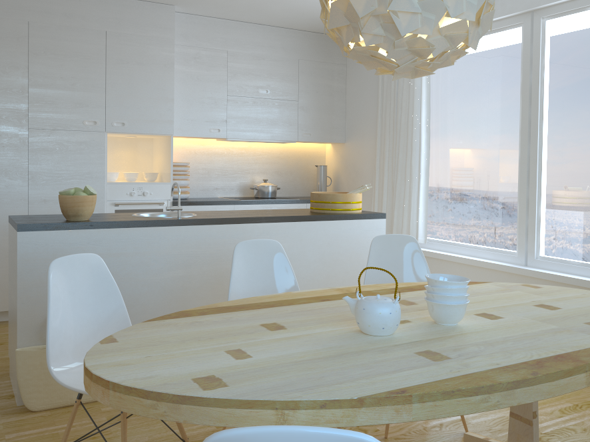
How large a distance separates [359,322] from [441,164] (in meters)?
3.66

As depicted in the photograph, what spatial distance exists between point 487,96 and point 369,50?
3.17 meters

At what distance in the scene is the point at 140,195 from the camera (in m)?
5.15

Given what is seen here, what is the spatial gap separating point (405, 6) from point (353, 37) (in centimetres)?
22

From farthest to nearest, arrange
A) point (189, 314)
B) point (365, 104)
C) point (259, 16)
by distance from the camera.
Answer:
point (365, 104) → point (259, 16) → point (189, 314)

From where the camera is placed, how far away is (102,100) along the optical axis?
4892 millimetres

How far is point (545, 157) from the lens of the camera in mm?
4360

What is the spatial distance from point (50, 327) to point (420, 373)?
4.48 ft

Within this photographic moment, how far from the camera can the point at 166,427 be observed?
9.49 ft

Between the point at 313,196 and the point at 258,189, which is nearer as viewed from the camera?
the point at 313,196

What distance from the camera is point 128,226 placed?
3305 millimetres

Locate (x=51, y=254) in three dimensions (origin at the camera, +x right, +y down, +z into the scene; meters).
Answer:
(-1.29, 0.18, 3.11)

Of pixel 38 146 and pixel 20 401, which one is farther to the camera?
pixel 38 146

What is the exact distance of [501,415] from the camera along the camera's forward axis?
10.2ft

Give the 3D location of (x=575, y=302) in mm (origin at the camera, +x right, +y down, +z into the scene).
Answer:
(1139, 329, 2442)

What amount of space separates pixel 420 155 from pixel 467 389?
3.99 metres

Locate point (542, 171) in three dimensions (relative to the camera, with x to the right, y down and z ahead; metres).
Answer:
(1.83, -0.37, 4.37)

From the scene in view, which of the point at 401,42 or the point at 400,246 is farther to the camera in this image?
the point at 400,246

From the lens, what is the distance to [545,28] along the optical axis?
4284 mm

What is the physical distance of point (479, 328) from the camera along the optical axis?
79.3 inches

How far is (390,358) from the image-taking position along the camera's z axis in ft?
5.49

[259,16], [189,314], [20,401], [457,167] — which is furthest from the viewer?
[259,16]

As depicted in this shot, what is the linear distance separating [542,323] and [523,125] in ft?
9.02
